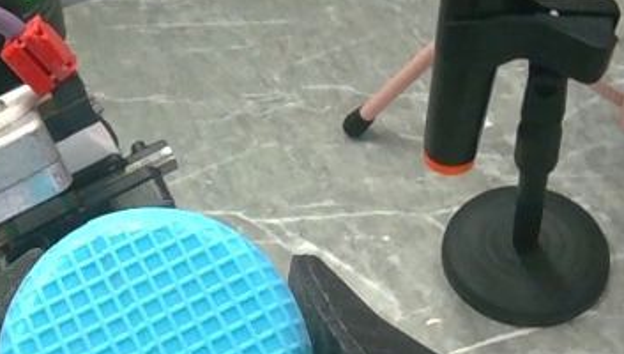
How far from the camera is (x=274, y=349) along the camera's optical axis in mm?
101

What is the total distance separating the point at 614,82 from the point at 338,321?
1.997 ft

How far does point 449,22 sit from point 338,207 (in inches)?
9.54

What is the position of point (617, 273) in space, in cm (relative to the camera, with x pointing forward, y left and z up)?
(55.5, -20.5, -6.6)

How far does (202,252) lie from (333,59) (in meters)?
0.62

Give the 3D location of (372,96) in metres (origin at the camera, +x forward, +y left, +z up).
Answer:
(0.627, -0.045, 0.064)

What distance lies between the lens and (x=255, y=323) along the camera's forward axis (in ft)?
0.34

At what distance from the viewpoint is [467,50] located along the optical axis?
40.6 centimetres

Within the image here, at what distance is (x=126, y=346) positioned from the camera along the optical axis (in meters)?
0.10

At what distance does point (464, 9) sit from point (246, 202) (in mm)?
290

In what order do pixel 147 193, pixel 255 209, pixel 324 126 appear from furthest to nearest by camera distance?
pixel 324 126 > pixel 255 209 > pixel 147 193

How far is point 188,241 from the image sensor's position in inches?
4.19

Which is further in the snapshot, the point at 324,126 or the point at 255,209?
the point at 324,126

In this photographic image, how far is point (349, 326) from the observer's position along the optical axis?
10.3cm

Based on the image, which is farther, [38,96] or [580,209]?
[580,209]

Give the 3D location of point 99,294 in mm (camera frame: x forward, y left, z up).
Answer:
(101, 29, -16)

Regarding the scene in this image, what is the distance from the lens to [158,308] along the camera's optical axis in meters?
0.10

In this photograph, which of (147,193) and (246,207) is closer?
(147,193)

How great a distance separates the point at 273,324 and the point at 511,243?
0.48 metres

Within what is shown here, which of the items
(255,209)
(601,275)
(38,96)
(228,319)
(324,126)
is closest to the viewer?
(228,319)

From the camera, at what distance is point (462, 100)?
440 mm

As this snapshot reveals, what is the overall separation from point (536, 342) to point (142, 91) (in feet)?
1.35

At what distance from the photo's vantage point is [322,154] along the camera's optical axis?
0.65 m
